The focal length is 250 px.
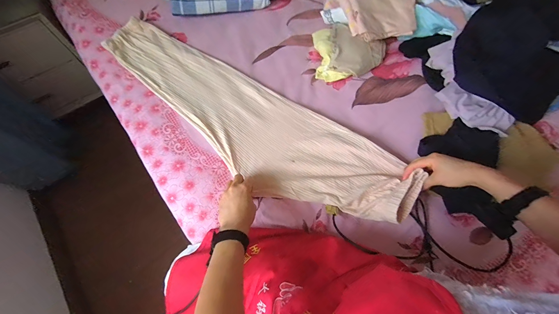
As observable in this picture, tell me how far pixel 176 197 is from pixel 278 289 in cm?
31.9

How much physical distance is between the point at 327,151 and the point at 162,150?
16.55 inches

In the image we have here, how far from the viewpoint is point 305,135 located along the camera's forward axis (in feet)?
2.138

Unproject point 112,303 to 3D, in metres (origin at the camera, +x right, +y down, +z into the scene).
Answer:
(-0.661, 0.581, 0.980)

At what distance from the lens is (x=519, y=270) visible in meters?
0.535

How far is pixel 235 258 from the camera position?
396 mm

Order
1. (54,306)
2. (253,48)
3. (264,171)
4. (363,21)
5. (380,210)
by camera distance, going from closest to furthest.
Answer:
(380,210), (264,171), (363,21), (253,48), (54,306)

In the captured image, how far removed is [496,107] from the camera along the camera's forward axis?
1.905 ft

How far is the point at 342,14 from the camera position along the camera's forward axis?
0.742 metres

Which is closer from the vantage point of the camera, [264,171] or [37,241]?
[264,171]

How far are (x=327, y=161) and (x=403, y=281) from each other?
0.383 meters

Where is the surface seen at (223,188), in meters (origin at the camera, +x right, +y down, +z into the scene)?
(-0.137, 0.076, 0.600)

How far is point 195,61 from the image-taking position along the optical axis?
72.2 centimetres

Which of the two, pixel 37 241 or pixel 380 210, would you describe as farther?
pixel 37 241

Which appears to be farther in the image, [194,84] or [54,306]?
[54,306]

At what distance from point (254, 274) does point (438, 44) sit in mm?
799

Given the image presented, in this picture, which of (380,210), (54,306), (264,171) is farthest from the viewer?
(54,306)

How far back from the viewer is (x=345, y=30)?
713 mm

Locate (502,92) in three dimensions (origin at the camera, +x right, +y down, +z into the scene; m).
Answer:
(0.677, -0.197, 0.751)

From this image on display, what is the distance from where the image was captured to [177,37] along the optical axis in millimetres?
772

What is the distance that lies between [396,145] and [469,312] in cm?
52.8

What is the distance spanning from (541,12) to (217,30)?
2.964ft

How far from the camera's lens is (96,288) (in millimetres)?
975
